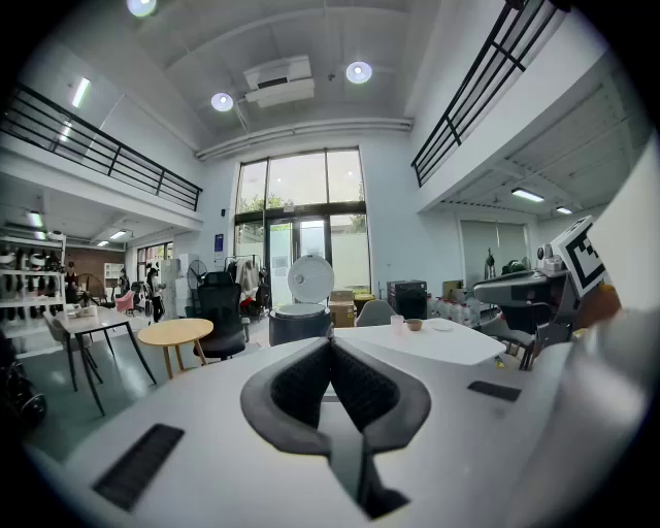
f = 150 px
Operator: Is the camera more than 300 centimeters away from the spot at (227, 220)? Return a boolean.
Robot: True
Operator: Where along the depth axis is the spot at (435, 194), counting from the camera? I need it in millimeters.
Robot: Its depth is about 3005 millimeters.
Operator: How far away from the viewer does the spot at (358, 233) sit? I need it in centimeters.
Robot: Maybe 451.5 centimeters.
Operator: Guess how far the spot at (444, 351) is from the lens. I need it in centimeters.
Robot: Its depth is about 66.8 centimeters.
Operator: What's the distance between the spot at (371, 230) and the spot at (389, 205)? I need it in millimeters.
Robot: Best guess: 916 millimeters.
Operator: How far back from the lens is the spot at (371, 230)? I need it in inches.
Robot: I'd estimate 165.1 inches.
